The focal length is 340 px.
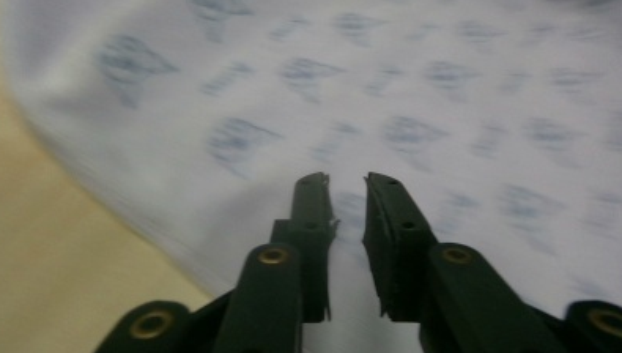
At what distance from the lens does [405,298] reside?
78mm

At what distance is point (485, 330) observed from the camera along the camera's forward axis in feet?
0.168

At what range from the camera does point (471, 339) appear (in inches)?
2.03

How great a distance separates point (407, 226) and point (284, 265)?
0.031 meters

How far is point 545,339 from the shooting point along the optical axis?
0.162 ft

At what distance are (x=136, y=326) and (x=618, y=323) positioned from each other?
3.15 inches

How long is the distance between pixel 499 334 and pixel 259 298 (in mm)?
38

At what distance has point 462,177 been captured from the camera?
0.174 metres

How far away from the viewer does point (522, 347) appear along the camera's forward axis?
0.048 m

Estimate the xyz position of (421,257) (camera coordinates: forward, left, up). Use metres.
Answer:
(0.076, -0.025, -0.018)

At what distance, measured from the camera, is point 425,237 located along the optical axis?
0.076m

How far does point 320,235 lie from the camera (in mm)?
78

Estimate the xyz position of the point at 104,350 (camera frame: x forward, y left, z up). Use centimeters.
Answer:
(5.1, 3.1, -2.6)
